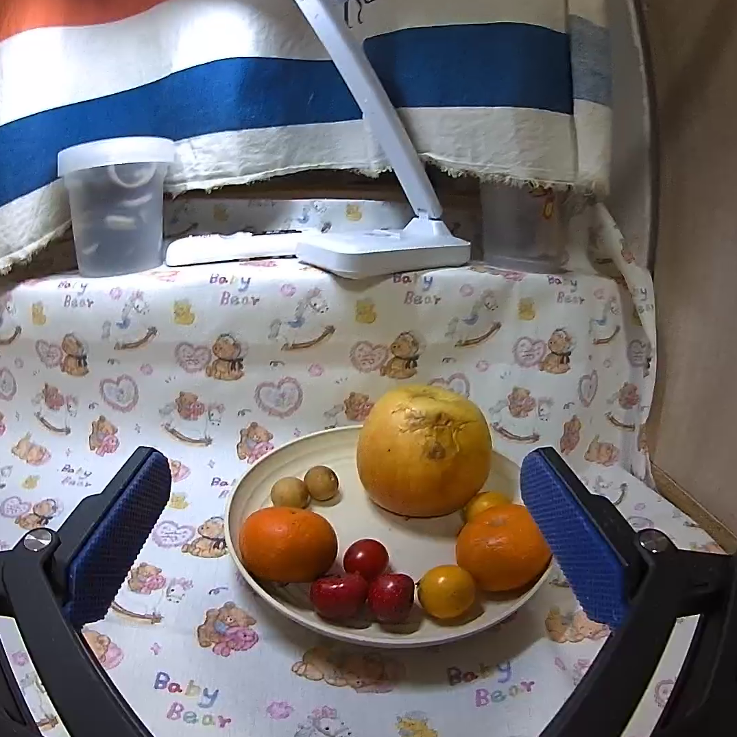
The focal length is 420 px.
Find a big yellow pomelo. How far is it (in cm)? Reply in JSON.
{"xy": [424, 441], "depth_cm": 22.4}
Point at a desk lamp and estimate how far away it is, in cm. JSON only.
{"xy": [424, 243], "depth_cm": 30.9}
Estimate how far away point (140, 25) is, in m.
0.279
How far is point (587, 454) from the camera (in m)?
0.323
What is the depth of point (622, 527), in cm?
6.7
